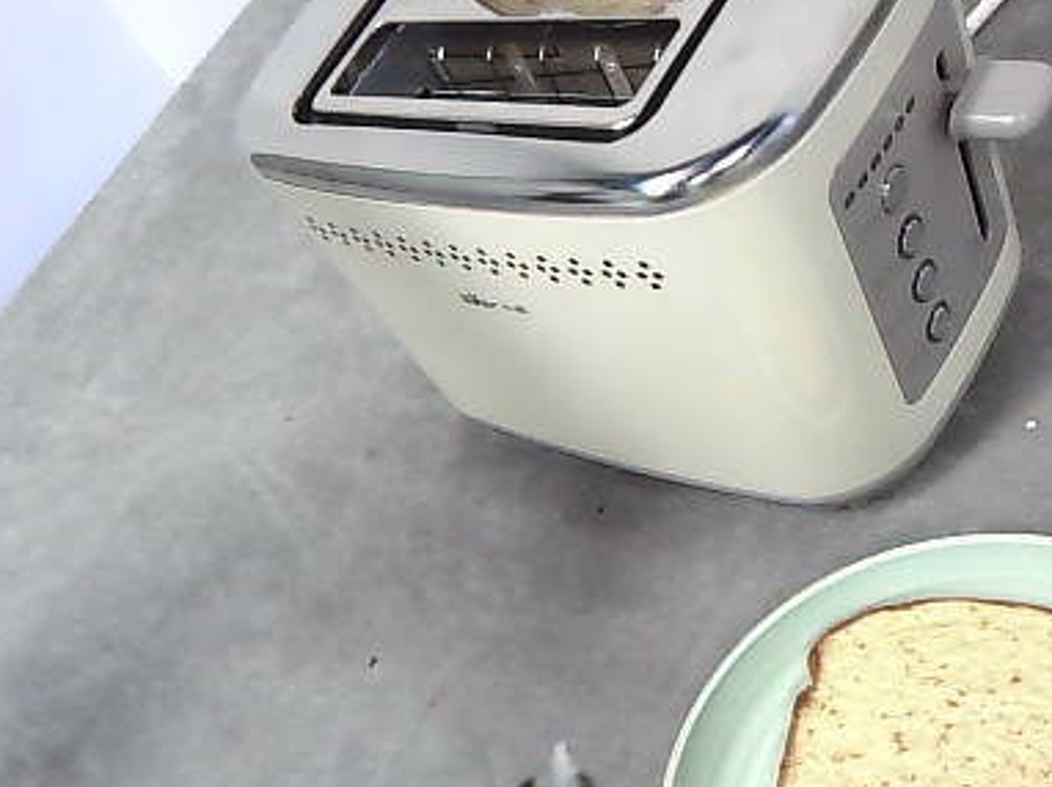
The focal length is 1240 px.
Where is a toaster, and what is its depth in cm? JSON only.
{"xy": [687, 232], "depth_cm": 36.2}
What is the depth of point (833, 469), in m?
0.45
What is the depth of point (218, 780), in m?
0.55
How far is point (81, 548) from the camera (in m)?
0.69
